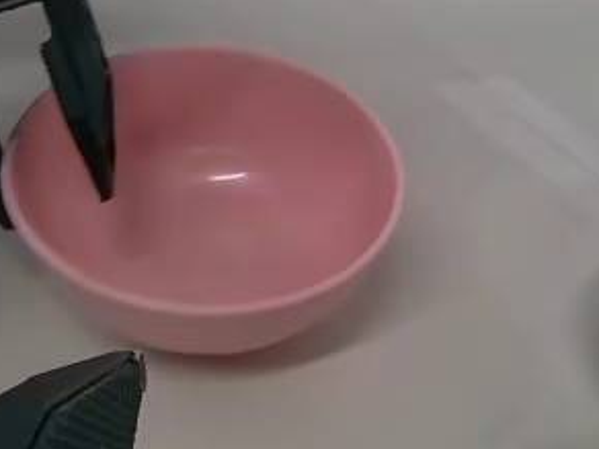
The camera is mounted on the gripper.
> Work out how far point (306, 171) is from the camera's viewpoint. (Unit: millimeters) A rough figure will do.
Roughly 338 mm.
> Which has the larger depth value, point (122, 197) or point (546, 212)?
Point (546, 212).
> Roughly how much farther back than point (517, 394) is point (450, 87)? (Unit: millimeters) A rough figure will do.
Roughly 164 mm.
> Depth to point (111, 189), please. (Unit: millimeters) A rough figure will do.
Roughly 294 mm.
